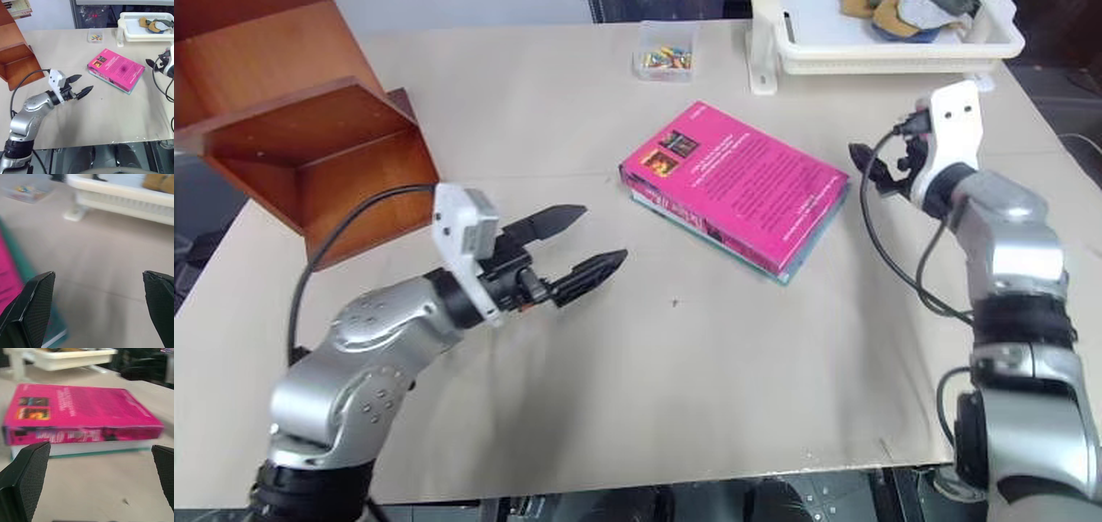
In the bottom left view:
Prompt: In terms of distance to the camera, which is greater: the surface at column 160, row 447 or the teal book @ column 79, row 449?
Response: the teal book @ column 79, row 449

Prompt: Depth to the surface at column 140, row 428, please.
Response: approx. 9.4 inches

Prompt: Is the separation between the surface at column 51, row 393 and the camera under 20 inches? Yes or no?
Response: yes

Prompt: Which is further into the scene, the surface at column 36, row 360 or the surface at column 68, row 469?
Response: the surface at column 36, row 360

Prompt: Depth ordering question: the surface at column 46, row 445 in front of the surface at column 28, row 438 relative to the camera? Yes or no?
Response: yes

Prompt: Find the distance between the surface at column 140, row 428 and the teal book @ column 79, row 449.
Response: approx. 3.8 inches

